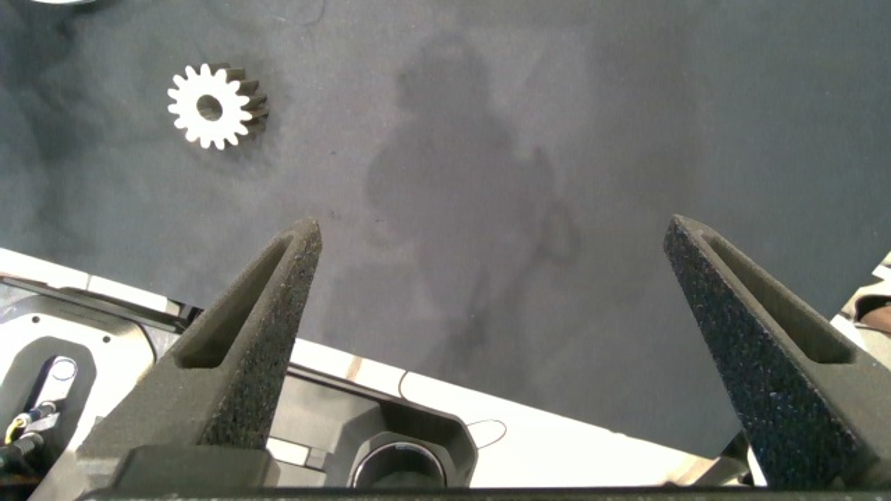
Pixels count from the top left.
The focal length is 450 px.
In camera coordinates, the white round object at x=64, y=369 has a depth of 41.8 centimeters.
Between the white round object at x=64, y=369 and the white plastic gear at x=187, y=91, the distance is 32.7 centimeters.
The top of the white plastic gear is 3.2 centimeters above the table.
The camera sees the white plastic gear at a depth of 26.7 centimeters.
